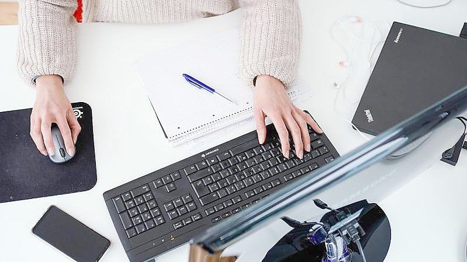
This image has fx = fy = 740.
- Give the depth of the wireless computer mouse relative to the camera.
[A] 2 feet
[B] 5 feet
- B
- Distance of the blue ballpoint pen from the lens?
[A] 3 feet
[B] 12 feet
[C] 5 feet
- C
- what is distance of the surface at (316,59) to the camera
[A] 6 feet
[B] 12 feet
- A
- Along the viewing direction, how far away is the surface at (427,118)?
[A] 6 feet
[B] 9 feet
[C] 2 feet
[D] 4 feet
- D
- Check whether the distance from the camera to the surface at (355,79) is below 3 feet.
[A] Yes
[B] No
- B
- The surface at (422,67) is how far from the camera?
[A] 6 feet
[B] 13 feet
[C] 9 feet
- A
